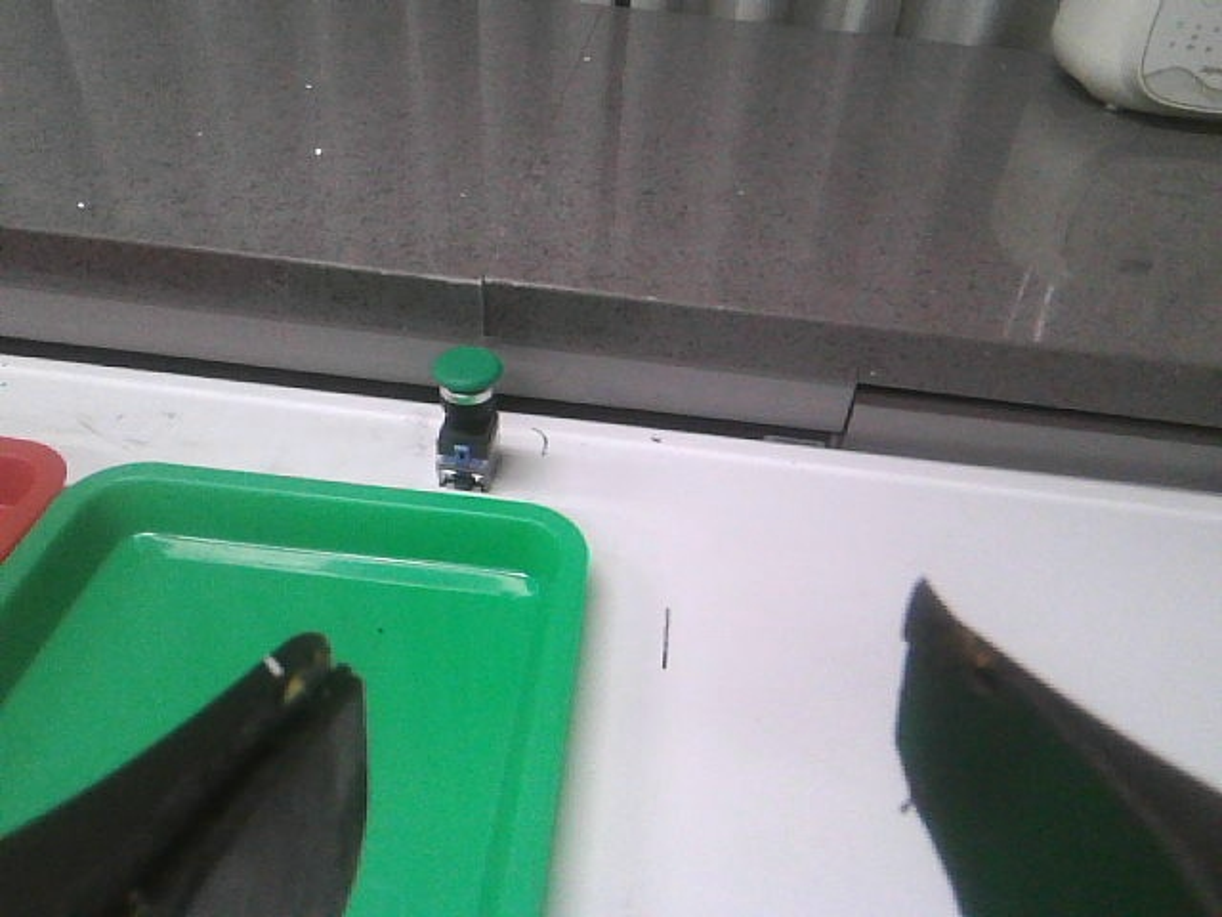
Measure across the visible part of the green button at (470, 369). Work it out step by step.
Real span ≈ 3.6 cm
Edges: (434, 369), (503, 369)
Apparent span = 503 − 434 = 69 px
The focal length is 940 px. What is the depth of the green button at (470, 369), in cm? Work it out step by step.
Depth = focal length × real span ÷ apparent span = 940 × 3.6 ÷ 69 = 49.0 cm
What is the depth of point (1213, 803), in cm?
7.3
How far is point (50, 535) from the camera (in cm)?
44.2
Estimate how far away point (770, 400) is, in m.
0.582
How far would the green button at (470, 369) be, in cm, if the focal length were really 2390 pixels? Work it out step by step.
Depth = focal length × real span ÷ apparent span = 2390 × 3.6 ÷ 69 = 124.7 cm
